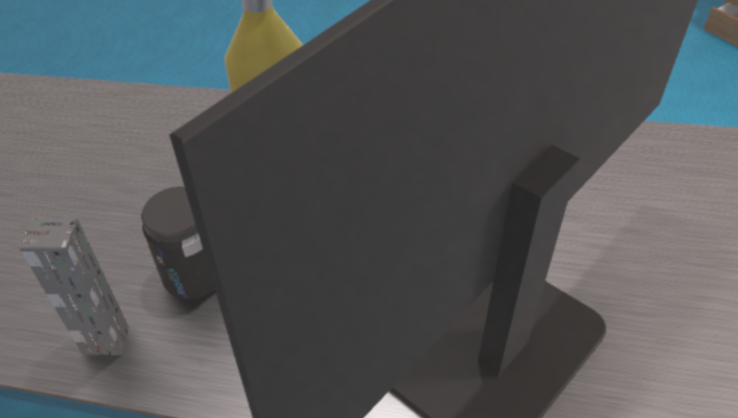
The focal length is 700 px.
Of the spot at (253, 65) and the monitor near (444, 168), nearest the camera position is the monitor near (444, 168).
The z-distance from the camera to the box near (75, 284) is 67 centimeters.
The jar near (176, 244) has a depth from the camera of 74 centimeters.
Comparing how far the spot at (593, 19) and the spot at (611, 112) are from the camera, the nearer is the spot at (593, 19).
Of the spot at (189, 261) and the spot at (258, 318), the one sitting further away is the spot at (189, 261).
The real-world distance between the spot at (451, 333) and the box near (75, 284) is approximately 40 centimeters.
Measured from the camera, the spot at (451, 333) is 78 centimeters away.
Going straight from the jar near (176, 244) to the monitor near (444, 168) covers 40 centimeters.
